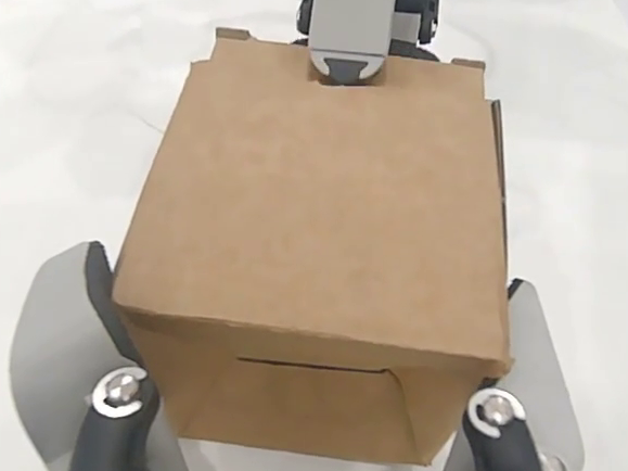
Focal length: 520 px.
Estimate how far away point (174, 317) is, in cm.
9.7
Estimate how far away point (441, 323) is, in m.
0.096
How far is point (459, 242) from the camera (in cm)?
10.7
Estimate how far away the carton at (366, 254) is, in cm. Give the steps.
True size ≈ 7.8 cm
Edge pixels: (130, 224), (507, 272)
Size in the image = √((507 - 130)² + (272 - 224)²) = 380 px
Depth = focal length × true size / size in the image = 520 × 7.8 / 380 = 10.7 cm
